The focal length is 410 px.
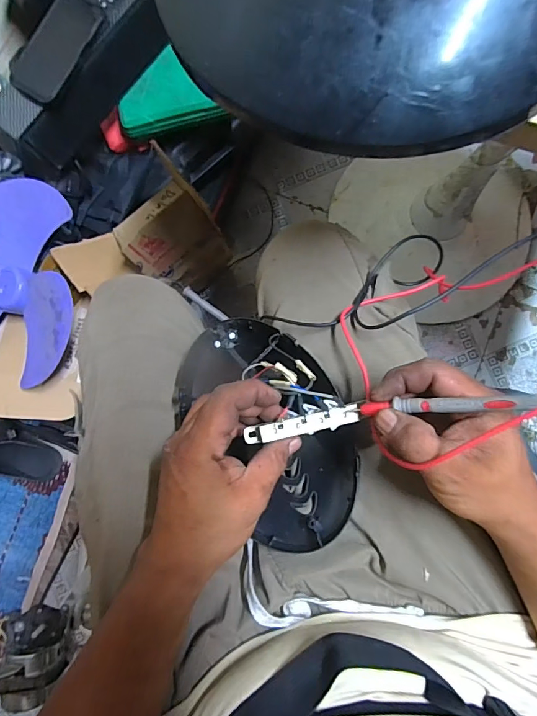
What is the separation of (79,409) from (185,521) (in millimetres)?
209

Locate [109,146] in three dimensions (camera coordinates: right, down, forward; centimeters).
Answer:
(-31.3, -41.7, 80.7)

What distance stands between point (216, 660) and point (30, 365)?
0.546 m

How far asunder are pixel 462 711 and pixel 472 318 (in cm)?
87.8

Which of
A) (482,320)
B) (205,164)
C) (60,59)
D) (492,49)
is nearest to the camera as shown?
(492,49)

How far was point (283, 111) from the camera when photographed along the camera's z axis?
10.35 inches

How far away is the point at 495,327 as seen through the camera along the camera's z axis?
0.989 metres

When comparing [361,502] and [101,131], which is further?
[101,131]

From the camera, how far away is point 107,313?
0.424m

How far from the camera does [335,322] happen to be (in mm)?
392

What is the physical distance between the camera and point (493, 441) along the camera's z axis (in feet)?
0.865

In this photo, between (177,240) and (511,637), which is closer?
(511,637)

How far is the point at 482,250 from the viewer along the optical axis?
980 millimetres

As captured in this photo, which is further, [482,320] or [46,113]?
[482,320]

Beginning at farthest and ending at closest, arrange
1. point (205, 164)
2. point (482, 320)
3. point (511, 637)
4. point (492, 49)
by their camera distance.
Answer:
point (482, 320), point (205, 164), point (511, 637), point (492, 49)

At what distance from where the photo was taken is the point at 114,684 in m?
0.274

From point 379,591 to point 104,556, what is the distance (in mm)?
238

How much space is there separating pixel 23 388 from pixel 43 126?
0.421m

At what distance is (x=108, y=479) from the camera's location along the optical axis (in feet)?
1.234

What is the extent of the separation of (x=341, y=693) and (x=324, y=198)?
97.2 centimetres

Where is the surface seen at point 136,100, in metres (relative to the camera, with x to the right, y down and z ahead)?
(-0.233, -0.452, 0.721)

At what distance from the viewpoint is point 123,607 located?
286 millimetres

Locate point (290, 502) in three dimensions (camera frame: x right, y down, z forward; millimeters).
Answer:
(20, 131, 374)
